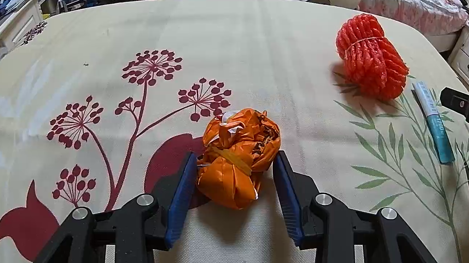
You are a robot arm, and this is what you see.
Q1. open gripper how much for the scrunched orange plastic bag, in metres? A rough figure will do. Digits only.
A1. 0.04

